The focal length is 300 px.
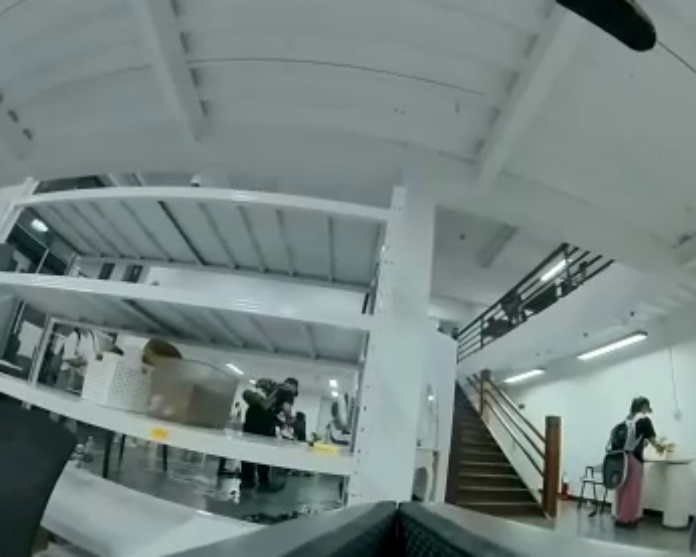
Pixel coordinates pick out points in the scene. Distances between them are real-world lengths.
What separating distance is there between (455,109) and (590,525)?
12.393ft

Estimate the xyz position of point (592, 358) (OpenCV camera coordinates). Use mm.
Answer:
(3652, 1026, 3560)

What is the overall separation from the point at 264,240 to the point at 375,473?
111.1 centimetres

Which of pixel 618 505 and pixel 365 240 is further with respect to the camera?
pixel 618 505

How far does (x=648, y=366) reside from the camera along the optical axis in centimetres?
261.3

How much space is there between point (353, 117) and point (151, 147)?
1.461 meters

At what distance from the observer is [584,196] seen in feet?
6.068

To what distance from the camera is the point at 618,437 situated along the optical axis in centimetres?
209.1

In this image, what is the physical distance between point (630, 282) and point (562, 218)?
1502 millimetres

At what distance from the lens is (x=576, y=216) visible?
74.01 inches

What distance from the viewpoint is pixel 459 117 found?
5.650 ft

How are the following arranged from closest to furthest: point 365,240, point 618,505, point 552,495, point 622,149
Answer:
point 365,240, point 622,149, point 618,505, point 552,495

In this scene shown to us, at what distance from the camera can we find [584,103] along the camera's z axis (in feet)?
4.482

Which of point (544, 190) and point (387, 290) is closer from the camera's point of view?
point (387, 290)

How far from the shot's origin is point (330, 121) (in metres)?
1.946

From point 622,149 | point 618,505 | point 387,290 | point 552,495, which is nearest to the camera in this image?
point 387,290

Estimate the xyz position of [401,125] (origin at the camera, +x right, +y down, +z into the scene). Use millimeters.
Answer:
(305, -964, 1871)

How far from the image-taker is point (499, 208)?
1.901 m

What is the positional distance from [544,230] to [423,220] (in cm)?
95.5

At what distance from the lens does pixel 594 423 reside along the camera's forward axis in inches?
121.06

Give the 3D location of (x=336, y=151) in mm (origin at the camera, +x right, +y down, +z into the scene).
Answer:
(-82, -829, 2017)

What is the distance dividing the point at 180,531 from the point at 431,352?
345.9 cm

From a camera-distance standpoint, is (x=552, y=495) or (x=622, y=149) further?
(x=552, y=495)
